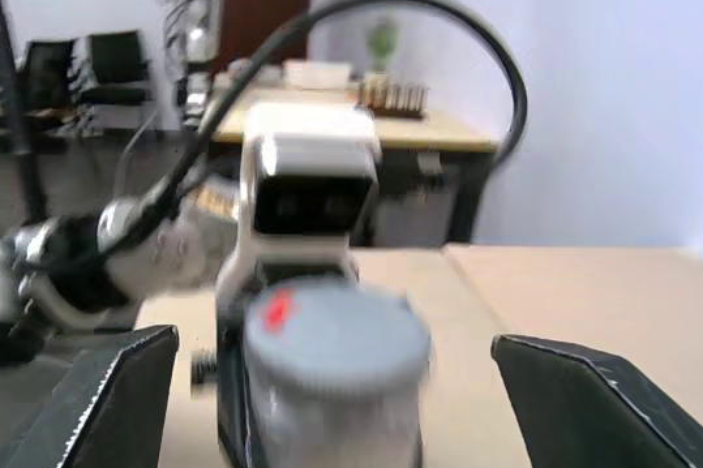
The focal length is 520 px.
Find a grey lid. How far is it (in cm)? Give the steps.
Location: (326, 336)
Edge pixels: (245, 332), (431, 343)
Size in the image = sqrt((431 - 245)^2 + (343 - 332)^2) = 186 px
Physical size ≈ 4.7 cm
Distance = focal length * physical size / size in the image = 520 * 4.7 / 186 = 13.1 cm
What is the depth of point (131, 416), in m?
0.08
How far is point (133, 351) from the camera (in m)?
0.08
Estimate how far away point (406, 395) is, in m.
0.12
